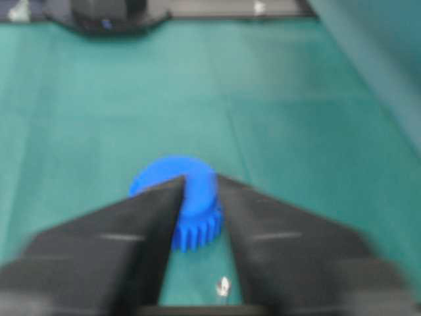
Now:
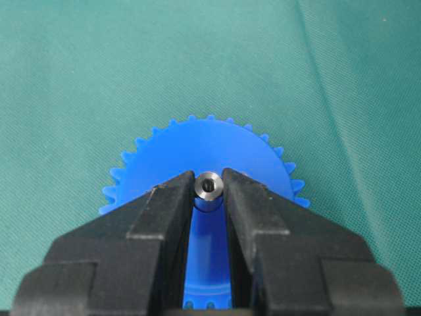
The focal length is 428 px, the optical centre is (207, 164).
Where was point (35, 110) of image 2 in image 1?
[98, 160]
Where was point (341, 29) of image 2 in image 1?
[254, 132]
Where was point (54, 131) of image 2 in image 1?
[107, 170]
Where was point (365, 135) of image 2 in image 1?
[262, 177]
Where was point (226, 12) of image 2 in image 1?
[196, 124]
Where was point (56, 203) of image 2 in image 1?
[105, 199]
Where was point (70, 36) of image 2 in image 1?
[117, 131]
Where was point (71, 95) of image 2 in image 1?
[116, 155]
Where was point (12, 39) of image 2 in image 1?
[89, 131]
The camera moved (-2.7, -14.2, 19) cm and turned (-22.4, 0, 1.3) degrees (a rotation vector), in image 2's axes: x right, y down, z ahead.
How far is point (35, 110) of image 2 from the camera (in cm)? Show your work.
Match in image 1: (98, 160)
Lens distortion: small
With the camera's turn undone = (98, 160) rotated by (22.4, 0, -1.3) degrees = (87, -14)
Shift in y = -14 - 110 = -124 px
Pixels from centre = -14 - 164 = -178 px
Depth = (focal length * move down - pixels from centre * move ahead) / shift = (428 * (-14.2) - (-178) * 19) / (-124) = (-6077.6 - (-3382)) / (-124) = -2695.6 / (-124) = 21.7 cm
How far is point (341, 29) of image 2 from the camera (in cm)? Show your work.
Match in image 1: (254, 132)
Lens distortion: small
With the camera's turn undone = (254, 132) rotated by (22.4, 0, -1.3) degrees = (257, -52)
Shift in x = 257 - 341 = -84 px
Pixels from centre = 257 - 207 = 50 px
Depth = (focal length * move right - pixels from centre * move ahead) / shift = (428 * (-2.7) - 50 * 19) / (-84) = (-1155.6 - 950) / (-84) = -2105.6 / (-84) = 25.1 cm
